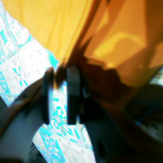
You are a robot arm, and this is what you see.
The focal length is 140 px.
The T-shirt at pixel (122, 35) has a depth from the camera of 0.096 m.
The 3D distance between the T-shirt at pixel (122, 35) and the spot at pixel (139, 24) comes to 0.012 m.
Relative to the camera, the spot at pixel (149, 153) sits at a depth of 0.053 m.
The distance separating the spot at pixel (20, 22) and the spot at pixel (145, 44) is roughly 0.177 m.
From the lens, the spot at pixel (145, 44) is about 0.094 m away.
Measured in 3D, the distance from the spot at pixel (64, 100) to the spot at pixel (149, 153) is 0.160 m.
